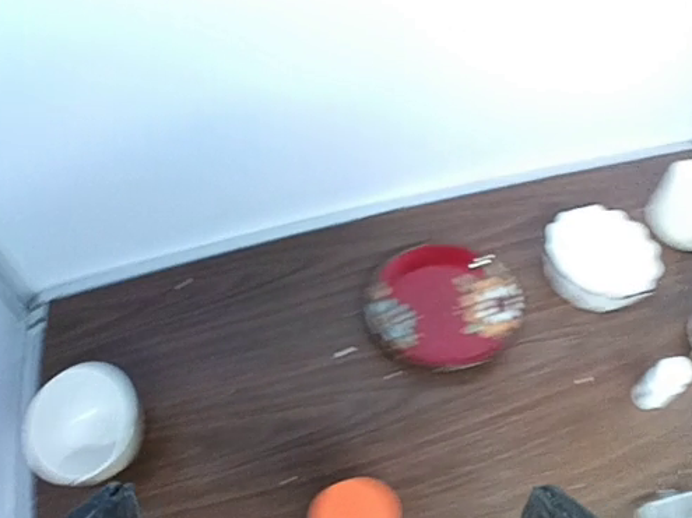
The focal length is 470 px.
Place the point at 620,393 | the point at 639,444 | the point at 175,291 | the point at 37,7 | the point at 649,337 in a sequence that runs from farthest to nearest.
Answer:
the point at 175,291 > the point at 649,337 > the point at 620,393 > the point at 639,444 > the point at 37,7

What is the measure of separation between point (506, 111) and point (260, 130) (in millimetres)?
314

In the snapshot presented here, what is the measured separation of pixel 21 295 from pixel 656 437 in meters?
0.786

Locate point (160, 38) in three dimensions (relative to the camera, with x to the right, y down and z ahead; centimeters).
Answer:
(-17.5, -21.2, 39.2)

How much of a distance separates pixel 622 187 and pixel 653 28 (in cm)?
24.2

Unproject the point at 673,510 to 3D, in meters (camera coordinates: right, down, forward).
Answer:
(0.311, 0.231, 0.325)

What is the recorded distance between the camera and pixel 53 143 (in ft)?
1.401

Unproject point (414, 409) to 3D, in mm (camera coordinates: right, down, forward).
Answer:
(66, 142, 427)

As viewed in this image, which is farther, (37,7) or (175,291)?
(175,291)

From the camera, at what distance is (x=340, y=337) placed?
1.587 feet

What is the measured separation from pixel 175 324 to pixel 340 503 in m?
0.309

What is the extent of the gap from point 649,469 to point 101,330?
617 millimetres

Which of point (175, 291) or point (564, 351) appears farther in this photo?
point (175, 291)

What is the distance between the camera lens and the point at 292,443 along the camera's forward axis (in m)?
0.412

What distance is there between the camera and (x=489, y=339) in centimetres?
45.9

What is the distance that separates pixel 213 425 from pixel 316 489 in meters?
0.120

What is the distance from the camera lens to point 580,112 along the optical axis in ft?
1.969

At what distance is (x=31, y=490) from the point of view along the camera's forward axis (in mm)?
378

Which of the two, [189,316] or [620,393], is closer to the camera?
[620,393]

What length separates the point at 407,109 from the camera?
531mm

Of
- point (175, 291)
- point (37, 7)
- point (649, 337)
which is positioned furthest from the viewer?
point (175, 291)

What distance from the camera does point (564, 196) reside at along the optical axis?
0.603m

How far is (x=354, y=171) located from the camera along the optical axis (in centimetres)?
57.7
